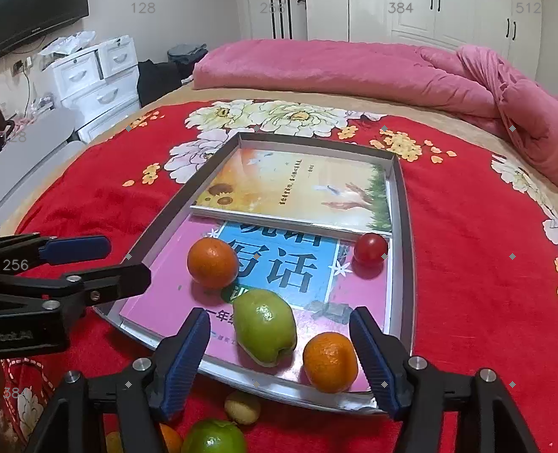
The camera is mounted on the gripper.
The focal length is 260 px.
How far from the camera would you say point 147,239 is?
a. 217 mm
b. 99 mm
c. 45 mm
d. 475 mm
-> a. 217 mm
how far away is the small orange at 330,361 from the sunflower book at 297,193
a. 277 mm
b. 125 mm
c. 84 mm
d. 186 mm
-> d. 186 mm
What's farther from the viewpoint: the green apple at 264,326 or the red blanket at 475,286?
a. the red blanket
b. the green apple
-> a. the red blanket
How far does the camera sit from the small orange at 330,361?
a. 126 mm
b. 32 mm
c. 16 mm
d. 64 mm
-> a. 126 mm
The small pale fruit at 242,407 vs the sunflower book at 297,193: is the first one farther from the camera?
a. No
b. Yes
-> a. No
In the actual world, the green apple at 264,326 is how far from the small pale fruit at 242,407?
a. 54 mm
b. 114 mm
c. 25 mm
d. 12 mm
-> a. 54 mm
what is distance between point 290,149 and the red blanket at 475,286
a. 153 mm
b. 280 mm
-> b. 280 mm
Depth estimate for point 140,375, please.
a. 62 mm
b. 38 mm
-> a. 62 mm
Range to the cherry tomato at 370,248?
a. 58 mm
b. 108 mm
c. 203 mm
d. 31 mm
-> c. 203 mm
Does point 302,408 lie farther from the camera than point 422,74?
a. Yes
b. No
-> b. No
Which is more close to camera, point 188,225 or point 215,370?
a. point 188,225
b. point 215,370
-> b. point 215,370
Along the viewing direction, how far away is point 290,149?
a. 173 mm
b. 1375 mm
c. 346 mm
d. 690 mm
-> c. 346 mm
